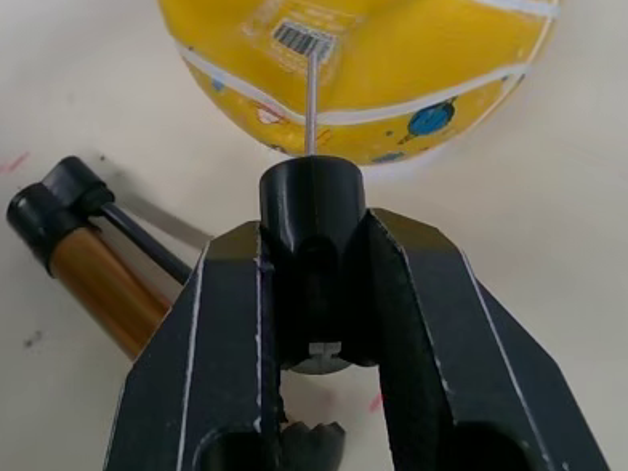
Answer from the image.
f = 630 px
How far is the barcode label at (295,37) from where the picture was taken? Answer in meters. Approximately 0.256m
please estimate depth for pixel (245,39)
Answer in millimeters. Approximately 259mm
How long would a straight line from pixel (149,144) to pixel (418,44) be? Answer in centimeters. Approximately 16.9cm
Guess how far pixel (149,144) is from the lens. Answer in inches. Approximately 12.9in
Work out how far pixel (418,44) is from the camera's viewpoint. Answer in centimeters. Approximately 21.4cm
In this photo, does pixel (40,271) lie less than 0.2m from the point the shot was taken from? No
